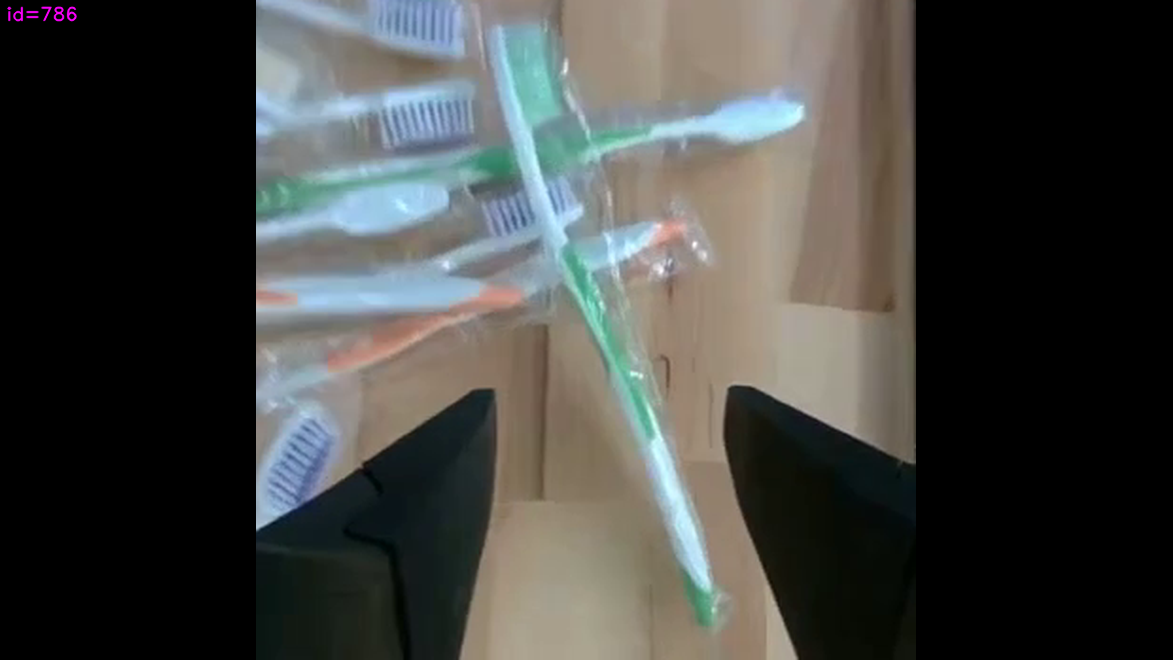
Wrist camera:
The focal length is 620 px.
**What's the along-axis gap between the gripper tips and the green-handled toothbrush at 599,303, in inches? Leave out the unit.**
2.9

